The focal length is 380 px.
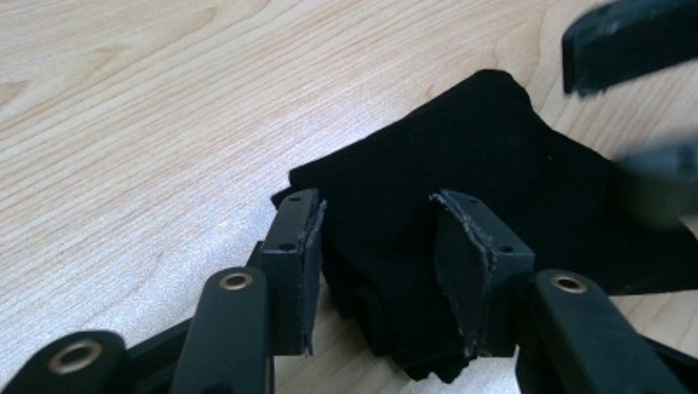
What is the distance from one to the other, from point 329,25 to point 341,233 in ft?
0.42

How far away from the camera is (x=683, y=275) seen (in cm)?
11.4

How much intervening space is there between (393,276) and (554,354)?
0.138 ft

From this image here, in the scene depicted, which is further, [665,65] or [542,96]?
[542,96]

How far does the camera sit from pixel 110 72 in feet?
0.49

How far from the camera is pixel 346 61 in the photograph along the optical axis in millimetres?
173

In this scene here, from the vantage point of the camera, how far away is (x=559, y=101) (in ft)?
0.60

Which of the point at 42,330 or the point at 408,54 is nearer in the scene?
the point at 42,330

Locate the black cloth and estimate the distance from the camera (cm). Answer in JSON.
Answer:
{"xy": [497, 184], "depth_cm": 10.3}

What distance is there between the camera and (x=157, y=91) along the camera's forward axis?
0.484 ft

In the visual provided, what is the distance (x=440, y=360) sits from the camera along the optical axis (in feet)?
0.30

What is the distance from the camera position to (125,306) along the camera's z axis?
108 mm

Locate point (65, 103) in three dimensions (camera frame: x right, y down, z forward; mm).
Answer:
(-106, -35, 138)

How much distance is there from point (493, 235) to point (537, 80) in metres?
0.15

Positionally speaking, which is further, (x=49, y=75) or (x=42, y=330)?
(x=49, y=75)

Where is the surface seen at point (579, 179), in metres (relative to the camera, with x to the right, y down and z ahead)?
(0.062, -0.005, 0.102)

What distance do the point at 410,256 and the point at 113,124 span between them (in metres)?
0.12

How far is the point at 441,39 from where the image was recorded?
192 millimetres
